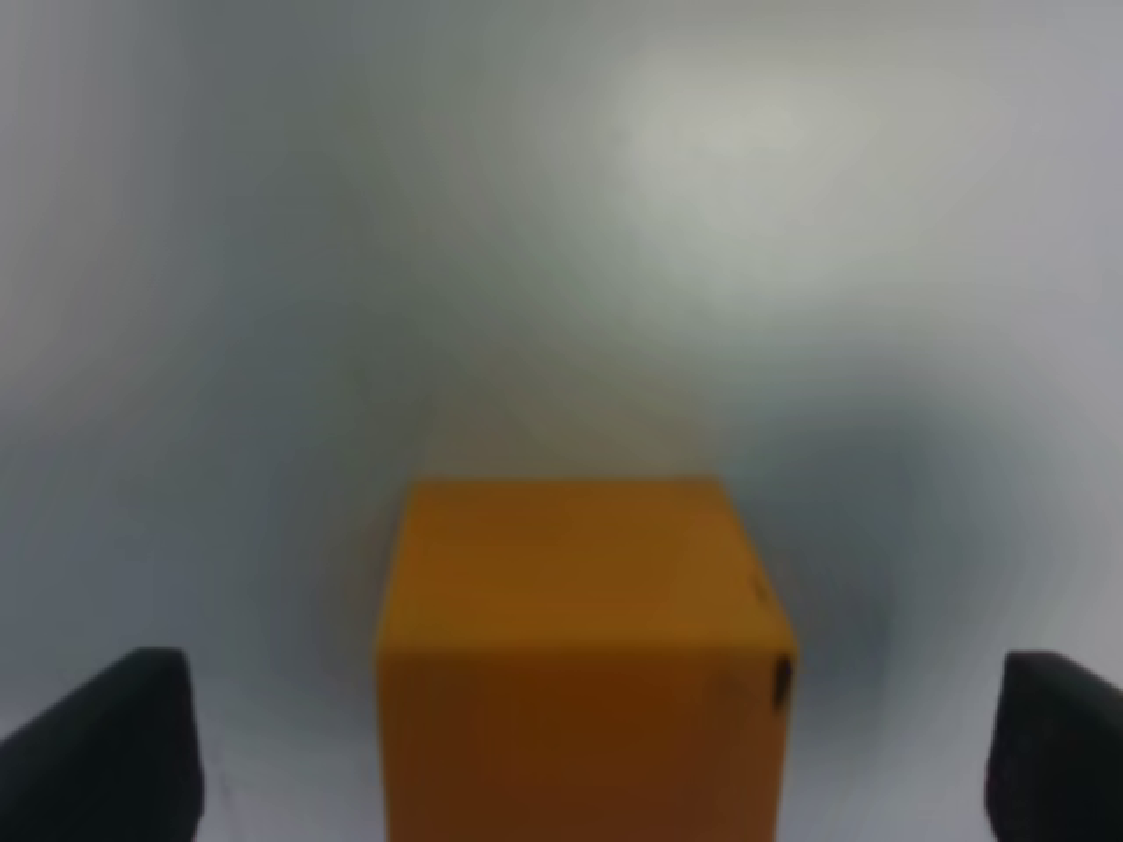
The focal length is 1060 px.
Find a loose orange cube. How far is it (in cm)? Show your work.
Location: (581, 648)
Edges: (376, 660), (795, 660)
Span in pixels = 795 - 376 = 419 px
Physical span ~ 4.3 cm
Distance = focal length * physical span / span in pixels = 1060 * 4.3 / 419 = 10.9 cm
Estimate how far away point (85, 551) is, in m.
0.155
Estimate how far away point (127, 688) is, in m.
0.108
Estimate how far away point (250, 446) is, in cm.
15.0
